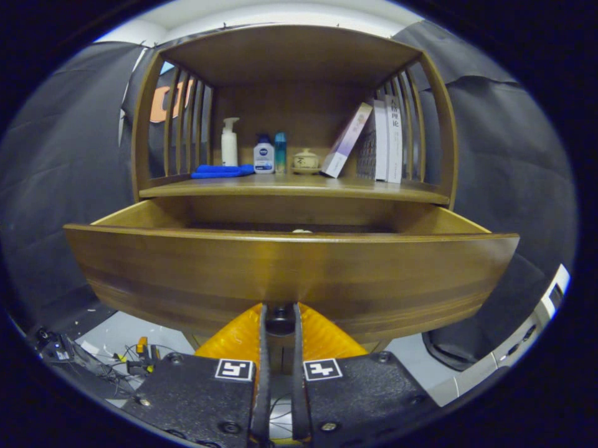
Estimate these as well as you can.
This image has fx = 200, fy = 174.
distance from camera to the tilted box @ column 347, row 140 (centimeters)? About 42.2 centimeters from the camera.
distance from camera to the small white bottle @ column 263, row 155 (centimeters)? About 54.6 centimeters from the camera.
distance from camera to the little lidded ceramic jar @ column 306, row 160 (centimeters)? About 51.3 centimeters from the camera.
distance from camera to the spot at pixel column 266, row 260 (centimeters)? About 13.6 centimeters from the camera.
distance from camera to the folded blue cloth @ column 221, row 170 (centimeters)? About 45.7 centimeters from the camera.
